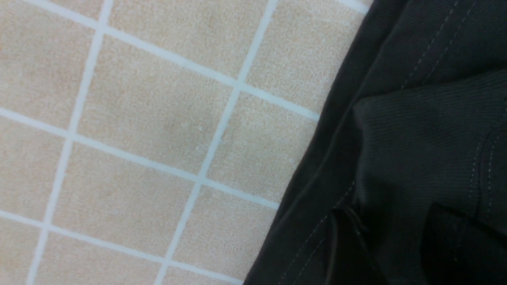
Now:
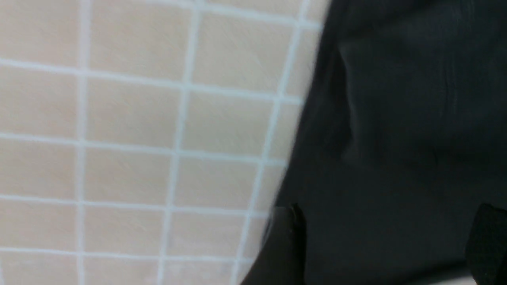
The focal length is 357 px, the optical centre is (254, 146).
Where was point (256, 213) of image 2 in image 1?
out of view
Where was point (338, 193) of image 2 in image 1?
out of view
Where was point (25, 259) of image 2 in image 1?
out of view
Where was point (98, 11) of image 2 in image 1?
[109, 79]
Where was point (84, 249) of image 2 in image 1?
out of view
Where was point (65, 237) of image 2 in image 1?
out of view
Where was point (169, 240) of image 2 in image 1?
out of view
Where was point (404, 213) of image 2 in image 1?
out of view
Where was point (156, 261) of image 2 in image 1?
out of view
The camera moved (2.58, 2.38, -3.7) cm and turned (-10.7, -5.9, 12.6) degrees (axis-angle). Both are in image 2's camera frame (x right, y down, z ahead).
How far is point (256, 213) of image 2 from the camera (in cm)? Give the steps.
Same point in image 1: out of view, so can't triangulate
Estimated depth ≈ 21.7 cm
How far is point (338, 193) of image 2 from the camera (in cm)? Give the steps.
Same point in image 1: out of view, so can't triangulate
Estimated depth ≈ 21.0 cm
